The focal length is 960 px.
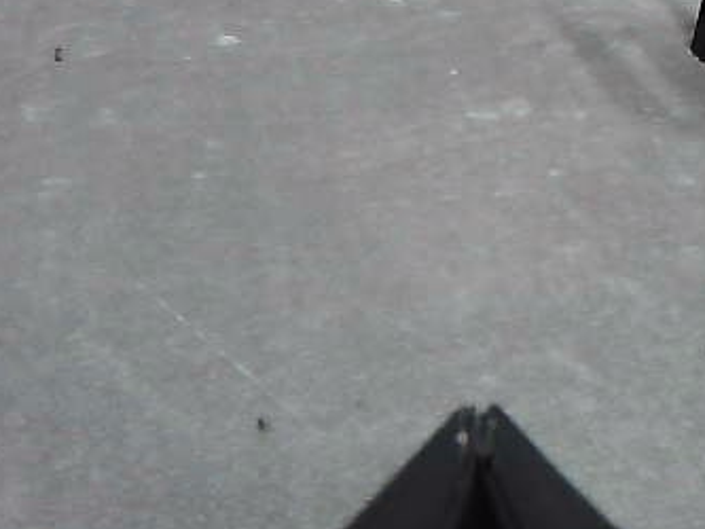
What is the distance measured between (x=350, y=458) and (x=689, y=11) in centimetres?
37.9

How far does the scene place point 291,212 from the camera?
0.364 m

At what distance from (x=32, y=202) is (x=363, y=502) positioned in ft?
0.600

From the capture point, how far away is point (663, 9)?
20.88 inches

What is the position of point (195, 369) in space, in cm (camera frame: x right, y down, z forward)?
(-4.6, 3.1, 29.7)

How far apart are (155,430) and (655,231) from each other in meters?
0.195

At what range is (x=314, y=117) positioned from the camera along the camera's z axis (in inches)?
16.58

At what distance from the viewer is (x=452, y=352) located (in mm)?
302

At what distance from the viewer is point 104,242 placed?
1.139 feet

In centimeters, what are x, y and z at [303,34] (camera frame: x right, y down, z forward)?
(-2.4, -11.6, 49.1)

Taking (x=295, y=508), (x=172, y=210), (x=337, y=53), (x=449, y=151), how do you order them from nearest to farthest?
1. (x=295, y=508)
2. (x=172, y=210)
3. (x=449, y=151)
4. (x=337, y=53)

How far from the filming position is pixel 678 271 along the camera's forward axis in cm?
33.5

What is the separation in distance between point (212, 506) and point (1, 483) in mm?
55

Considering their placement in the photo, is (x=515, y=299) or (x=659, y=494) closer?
(x=659, y=494)

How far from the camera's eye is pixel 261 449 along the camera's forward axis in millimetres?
271

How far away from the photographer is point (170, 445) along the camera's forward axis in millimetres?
273

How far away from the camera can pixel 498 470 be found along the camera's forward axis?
10.8cm

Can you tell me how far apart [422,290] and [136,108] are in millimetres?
169

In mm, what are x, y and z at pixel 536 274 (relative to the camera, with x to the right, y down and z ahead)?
(65, 3, 335)

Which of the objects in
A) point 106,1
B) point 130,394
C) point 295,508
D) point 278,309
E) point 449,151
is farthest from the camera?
point 106,1

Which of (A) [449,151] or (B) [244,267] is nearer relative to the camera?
(B) [244,267]

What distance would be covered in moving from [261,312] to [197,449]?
0.059 meters

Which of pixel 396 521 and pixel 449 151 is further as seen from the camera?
pixel 449 151
